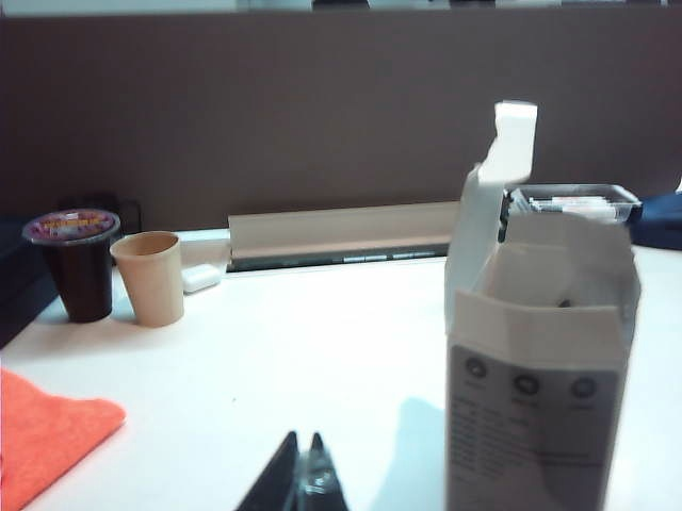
<question>Which one is closer up, the fuzzy orange cloth or the matt paper cup?</question>
<answer>fuzzy orange cloth</answer>
<question>Give me the longest visible dimension of the matt paper cup. In m, please.</question>
<answer>0.114</answer>
